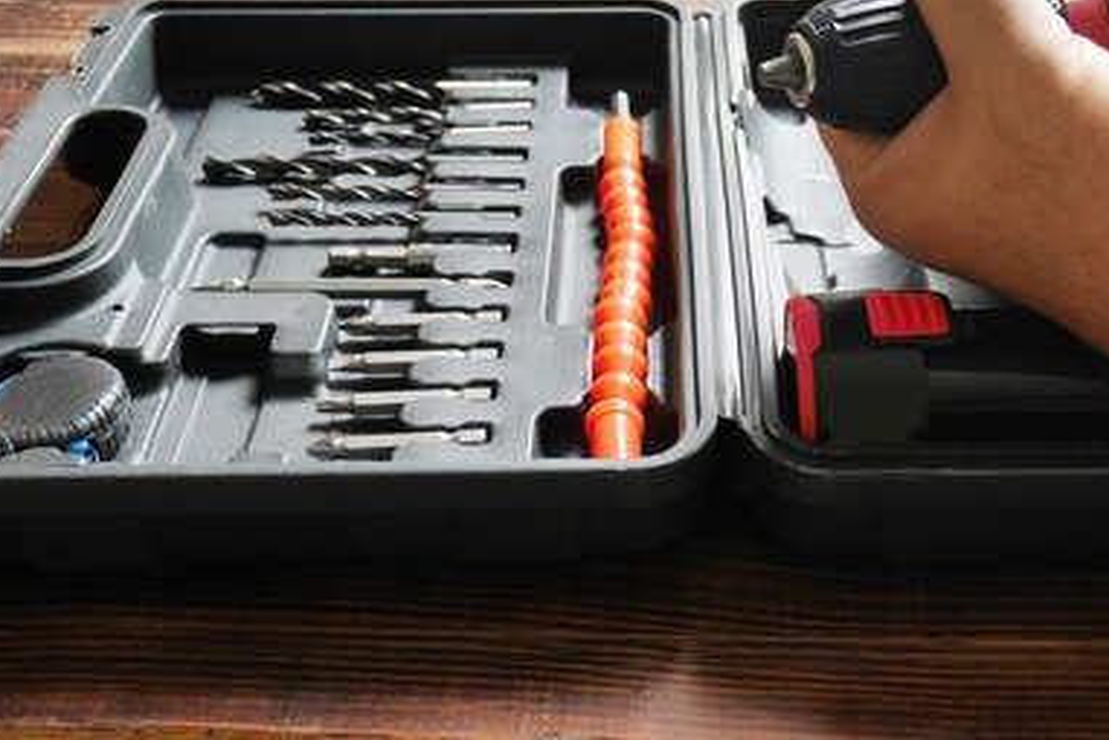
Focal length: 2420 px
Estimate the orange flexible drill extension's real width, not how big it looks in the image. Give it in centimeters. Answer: 1.7 cm
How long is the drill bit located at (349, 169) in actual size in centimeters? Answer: 10.9 cm
